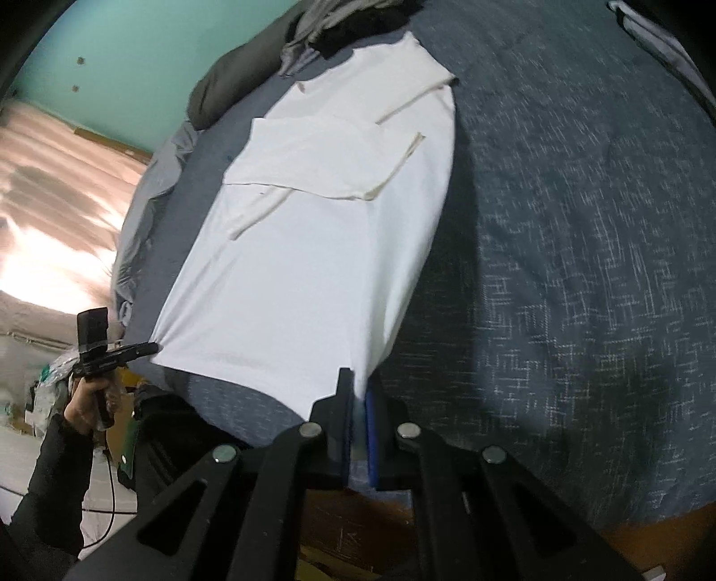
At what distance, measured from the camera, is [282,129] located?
1.483ft

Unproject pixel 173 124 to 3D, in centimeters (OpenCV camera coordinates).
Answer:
(-125.6, -124.3, 125.2)

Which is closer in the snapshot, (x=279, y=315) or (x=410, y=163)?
(x=410, y=163)

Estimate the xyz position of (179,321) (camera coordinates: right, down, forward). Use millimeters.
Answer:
(-367, 30, 484)

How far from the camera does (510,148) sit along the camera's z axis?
198mm

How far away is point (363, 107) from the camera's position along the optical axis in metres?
0.321

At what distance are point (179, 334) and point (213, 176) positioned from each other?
474mm

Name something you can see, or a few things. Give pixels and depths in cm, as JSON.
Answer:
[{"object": "bedspread", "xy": [581, 267], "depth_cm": 13.4}, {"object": "T-shirt", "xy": [322, 250], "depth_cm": 29.4}]

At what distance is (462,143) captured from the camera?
0.231m

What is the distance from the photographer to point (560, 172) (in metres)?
0.160

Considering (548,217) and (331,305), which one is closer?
(548,217)

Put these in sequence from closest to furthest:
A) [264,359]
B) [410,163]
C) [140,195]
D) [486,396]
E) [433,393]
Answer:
[486,396] → [433,393] → [410,163] → [264,359] → [140,195]

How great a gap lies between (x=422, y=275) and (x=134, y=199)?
6.168 feet

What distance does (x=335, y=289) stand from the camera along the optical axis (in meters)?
0.263

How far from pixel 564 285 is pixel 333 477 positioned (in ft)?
0.559

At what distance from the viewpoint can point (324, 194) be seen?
1.068ft

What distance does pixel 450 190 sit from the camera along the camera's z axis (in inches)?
8.87

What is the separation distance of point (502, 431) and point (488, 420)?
0.039 feet
